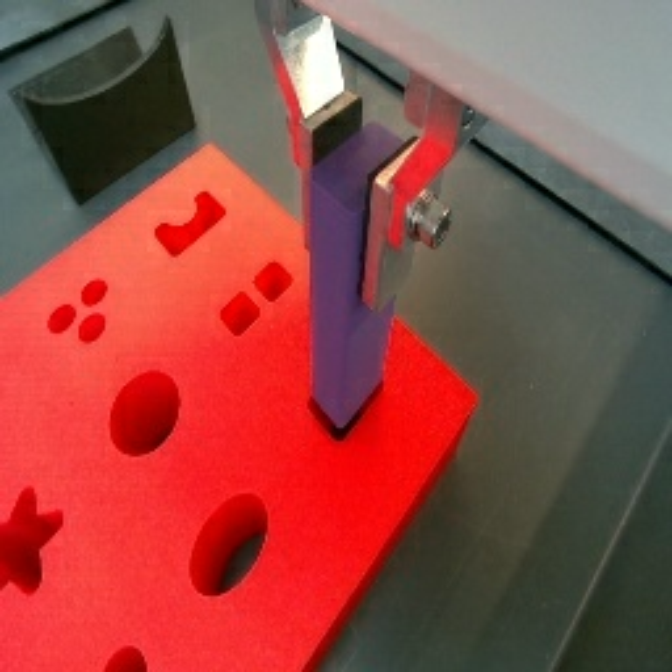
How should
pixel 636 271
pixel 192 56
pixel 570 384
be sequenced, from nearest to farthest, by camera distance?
pixel 570 384 < pixel 636 271 < pixel 192 56

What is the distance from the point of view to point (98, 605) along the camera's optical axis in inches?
6.58

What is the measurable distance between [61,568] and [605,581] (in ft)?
0.850

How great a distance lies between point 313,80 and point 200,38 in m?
0.418

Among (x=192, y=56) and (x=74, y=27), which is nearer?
(x=192, y=56)

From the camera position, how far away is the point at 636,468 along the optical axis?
0.238m

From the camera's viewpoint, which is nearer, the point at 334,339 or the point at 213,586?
the point at 334,339

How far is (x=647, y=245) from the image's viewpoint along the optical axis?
0.301 metres

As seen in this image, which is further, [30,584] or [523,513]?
[523,513]

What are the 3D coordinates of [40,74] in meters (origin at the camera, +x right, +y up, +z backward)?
(-0.263, 0.181, -0.372)

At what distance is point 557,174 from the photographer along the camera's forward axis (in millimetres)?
333

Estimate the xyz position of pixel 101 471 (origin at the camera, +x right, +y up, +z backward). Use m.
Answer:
(-0.107, -0.047, -0.192)

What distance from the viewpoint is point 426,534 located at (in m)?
0.225

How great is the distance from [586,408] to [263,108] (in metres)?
0.336

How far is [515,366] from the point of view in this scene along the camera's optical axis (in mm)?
270

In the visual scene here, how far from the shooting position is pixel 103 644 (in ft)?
0.529

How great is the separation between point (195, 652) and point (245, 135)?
0.327 m

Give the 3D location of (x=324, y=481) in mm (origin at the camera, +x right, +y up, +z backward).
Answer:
(-2, -49, -188)

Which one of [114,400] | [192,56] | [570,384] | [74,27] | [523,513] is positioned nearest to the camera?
[114,400]

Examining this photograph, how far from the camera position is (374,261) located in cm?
12.8

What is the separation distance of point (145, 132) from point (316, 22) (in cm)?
29.3

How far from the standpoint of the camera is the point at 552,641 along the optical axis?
0.201 metres

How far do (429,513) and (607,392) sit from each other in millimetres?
135
